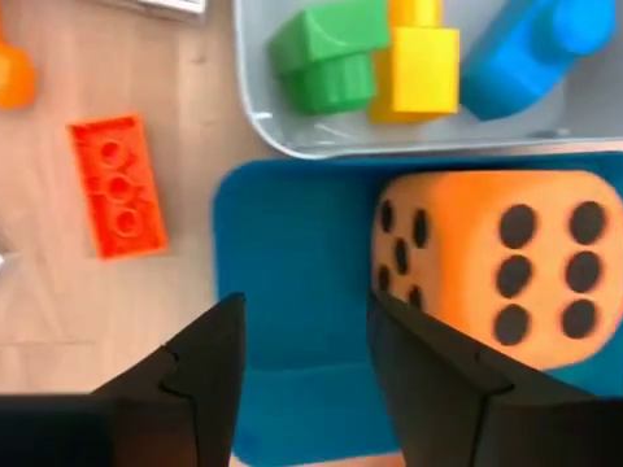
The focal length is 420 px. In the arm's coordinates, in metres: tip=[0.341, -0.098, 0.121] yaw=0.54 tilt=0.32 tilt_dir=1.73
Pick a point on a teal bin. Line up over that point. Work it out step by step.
Teal bin: pixel (288, 247)
Going straight down, the gripper lands at: (257, 257)
Gap right in the image ≈ 0.016 m
Gap up in the image ≈ 0.005 m
Image right, in the arm's axes = (cos(yaw), sin(yaw)) = (cos(0.54), sin(0.54)) = (0.858, 0.514)
Image up, in the arm's axes = (-sin(yaw), cos(yaw)) = (-0.514, 0.858)
Move = gap right * image right + gap up * image up = 0.016 * (0.858, 0.514) + 0.005 * (-0.514, 0.858) = (0.011, 0.013) m
Goal = tip + move = (0.341, -0.098) + (0.011, 0.013) = (0.352, -0.085) m
Distance to move = sqrt(0.011^2 + 0.013^2) = 0.017 m
Lined up before the move (within 0.02 m)? 0.017 < 0.02, so yes
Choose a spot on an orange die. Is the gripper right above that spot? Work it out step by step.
Orange die: pixel (502, 265)
Going straight down, the gripper lands at: (257, 257)
Gap right in the image ≈ 0.085 m
Gap up in the image ≈ 0.005 m
Image right, in the arm's axes = (cos(yaw), sin(yaw)) = (cos(0.54), sin(0.54)) = (0.858, 0.514)
Image up, in the arm's axes = (-sin(yaw), cos(yaw)) = (-0.514, 0.858)
Move = gap right * image right + gap up * image up = 0.085 * (0.858, 0.514) + 0.005 * (-0.514, 0.858) = (0.070, 0.048) m
Goal = tip + move = (0.341, -0.098) + (0.070, 0.048) = (0.411, -0.050) m
Distance to move = sqrt(0.070^2 + 0.048^2) = 0.085 m
Lined up (within 0.02 m)? 0.085 >= 0.02, so no
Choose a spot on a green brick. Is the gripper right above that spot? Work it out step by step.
Green brick: pixel (327, 52)
Going straight down, the gripper lands at: (257, 257)
Gap right in the image ≈ 0.017 m
Gap up in the image ≈ 0.083 m
Image right, in the arm's axes = (cos(yaw), sin(yaw)) = (cos(0.54), sin(0.54)) = (0.858, 0.514)
Image up, in the arm's axes = (-sin(yaw), cos(yaw)) = (-0.514, 0.858)
Move = gap right * image right + gap up * image up = 0.017 * (0.858, 0.514) + 0.083 * (-0.514, 0.858) = (-0.028, 0.080) m
Goal = tip + move = (0.341, -0.098) + (-0.028, 0.080) = (0.313, -0.018) m
Distance to move = sqrt((-0.028)^2 + 0.080^2) = 0.085 m
Lined up (within 0.02 m)? 0.085 >= 0.02, so no
